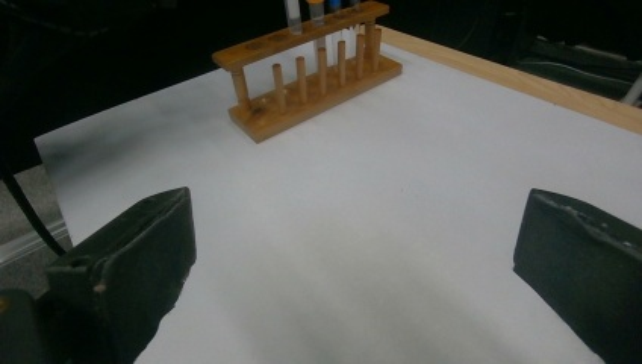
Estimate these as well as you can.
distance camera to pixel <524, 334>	0.21 metres.
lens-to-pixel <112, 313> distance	0.06 metres.
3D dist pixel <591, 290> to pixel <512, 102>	0.40 metres.
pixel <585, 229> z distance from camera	0.07 metres.
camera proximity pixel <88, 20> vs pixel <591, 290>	Pixel <591, 290>.
